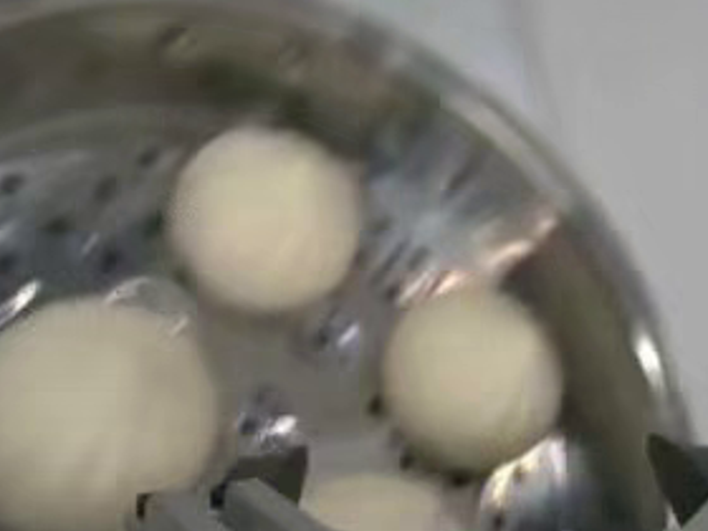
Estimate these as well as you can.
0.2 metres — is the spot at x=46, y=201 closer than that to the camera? No
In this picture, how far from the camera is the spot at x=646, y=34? 0.644 metres
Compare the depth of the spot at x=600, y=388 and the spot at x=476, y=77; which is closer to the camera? The spot at x=600, y=388
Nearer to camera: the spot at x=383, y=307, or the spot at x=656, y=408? The spot at x=656, y=408
